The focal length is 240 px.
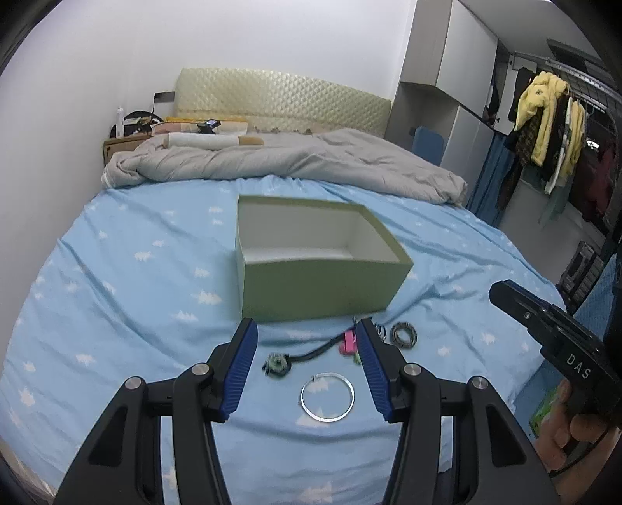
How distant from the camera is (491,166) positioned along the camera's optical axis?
6.038 ft

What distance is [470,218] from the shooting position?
3.164 ft

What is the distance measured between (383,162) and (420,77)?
1.164m

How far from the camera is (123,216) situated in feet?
1.491

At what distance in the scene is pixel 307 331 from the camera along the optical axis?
1.038 feet

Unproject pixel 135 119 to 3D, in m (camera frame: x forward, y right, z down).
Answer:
(1.206, -1.264, -1.058)

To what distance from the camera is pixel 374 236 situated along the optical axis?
430 millimetres

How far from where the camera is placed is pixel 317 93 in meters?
1.556

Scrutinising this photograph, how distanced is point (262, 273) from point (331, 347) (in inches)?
5.58

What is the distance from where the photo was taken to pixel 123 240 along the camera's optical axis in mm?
391

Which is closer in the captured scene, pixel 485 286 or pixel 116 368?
pixel 116 368

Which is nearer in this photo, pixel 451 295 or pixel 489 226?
pixel 451 295

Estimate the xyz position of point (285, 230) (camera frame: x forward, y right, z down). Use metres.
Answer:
(0.452, -0.038, -0.058)

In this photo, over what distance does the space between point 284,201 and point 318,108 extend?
1.659 metres

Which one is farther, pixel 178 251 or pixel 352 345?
pixel 178 251

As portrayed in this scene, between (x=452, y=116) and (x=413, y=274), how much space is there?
1960 millimetres

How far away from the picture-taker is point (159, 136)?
90.8 centimetres

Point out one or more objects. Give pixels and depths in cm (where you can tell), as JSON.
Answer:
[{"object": "clothes rack", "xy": [552, 128]}, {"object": "dark beaded ring", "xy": [404, 334]}, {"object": "grey duvet", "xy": [279, 159], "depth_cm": 77.0}, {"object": "cream headboard", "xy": [279, 101], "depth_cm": 153.0}, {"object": "green box", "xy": [319, 284], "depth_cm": 30.7}, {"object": "silver bangle", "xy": [327, 395]}]
